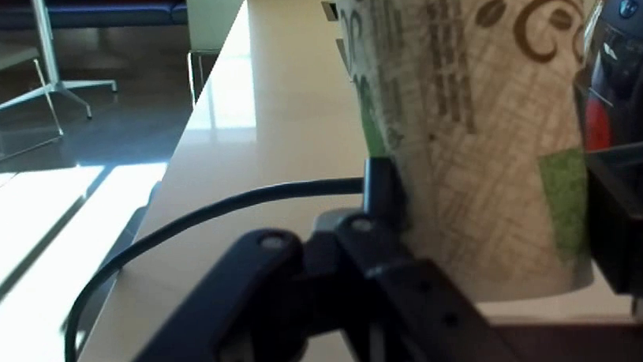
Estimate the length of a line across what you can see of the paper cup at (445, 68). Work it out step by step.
Physical span ~ 6.0 cm
Edge pixels: (350, 69), (576, 68)
Span in the image = sqrt((576 - 350)**2 + (69 - 68)**2) = 226 px
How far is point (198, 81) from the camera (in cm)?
294.2
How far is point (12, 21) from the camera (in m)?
3.116
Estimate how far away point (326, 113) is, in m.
0.673
